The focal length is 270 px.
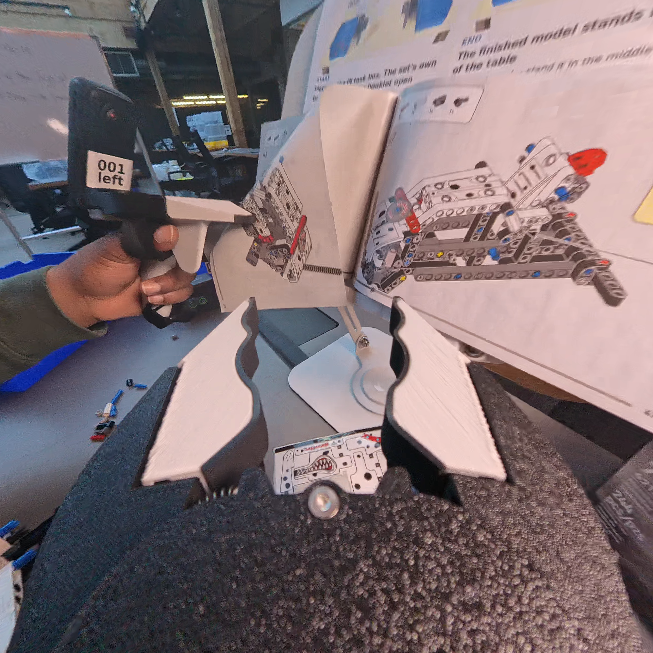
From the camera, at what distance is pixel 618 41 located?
0.117 meters

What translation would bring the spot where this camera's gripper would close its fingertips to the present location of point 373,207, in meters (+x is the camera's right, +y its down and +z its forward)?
(0.035, -0.073, 0.049)

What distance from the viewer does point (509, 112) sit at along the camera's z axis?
0.142 metres

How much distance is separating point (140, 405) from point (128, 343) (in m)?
0.479

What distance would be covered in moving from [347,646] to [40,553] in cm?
5.5

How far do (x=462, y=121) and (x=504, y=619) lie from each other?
20.4cm

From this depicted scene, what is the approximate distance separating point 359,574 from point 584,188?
0.565 ft

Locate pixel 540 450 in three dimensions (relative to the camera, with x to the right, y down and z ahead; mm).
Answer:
(51, 30, 65)

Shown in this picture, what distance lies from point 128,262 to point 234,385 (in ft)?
0.748

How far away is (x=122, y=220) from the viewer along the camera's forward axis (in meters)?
0.217

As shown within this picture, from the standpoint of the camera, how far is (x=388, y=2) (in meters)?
0.193

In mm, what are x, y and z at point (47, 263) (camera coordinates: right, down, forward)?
(-580, -131, 569)

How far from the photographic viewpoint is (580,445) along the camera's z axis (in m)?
0.264

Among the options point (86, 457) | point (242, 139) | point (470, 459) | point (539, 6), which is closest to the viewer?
point (470, 459)

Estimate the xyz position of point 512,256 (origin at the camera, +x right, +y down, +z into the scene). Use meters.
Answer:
(0.098, -0.037, 0.144)

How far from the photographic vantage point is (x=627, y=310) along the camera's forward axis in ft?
0.386

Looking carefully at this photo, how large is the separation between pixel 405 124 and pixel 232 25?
7.068 metres

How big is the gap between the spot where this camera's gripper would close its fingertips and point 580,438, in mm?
303

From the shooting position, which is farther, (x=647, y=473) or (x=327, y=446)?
(x=327, y=446)

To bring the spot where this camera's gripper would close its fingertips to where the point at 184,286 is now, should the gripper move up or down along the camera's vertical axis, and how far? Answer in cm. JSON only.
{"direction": "up", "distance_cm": 2.5}

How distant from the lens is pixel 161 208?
0.674 feet

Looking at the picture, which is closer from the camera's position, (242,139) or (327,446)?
(327,446)

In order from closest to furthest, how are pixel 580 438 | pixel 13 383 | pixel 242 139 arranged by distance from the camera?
pixel 580 438 < pixel 13 383 < pixel 242 139

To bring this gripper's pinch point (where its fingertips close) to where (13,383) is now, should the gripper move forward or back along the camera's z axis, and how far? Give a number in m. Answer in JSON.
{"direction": "forward", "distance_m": 0.217}

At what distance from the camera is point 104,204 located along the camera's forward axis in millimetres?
209

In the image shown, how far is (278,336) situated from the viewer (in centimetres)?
44.5

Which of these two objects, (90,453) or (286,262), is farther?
(90,453)
